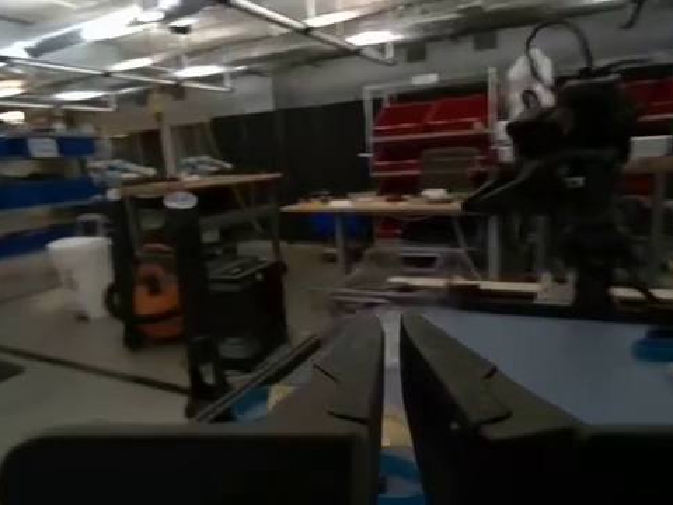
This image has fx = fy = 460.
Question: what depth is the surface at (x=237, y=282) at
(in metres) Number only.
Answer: 2.47

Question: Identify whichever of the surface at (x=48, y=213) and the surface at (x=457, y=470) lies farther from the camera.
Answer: surface at (x=48, y=213)

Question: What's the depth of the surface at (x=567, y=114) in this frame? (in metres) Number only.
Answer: 0.50

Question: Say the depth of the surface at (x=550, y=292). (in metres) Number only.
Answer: 0.73

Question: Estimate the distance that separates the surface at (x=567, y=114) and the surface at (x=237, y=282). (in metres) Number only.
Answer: 2.14

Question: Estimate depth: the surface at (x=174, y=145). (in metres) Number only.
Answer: 5.21

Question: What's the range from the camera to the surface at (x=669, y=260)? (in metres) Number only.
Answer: 2.71

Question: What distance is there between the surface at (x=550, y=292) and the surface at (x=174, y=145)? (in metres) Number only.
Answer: 5.14

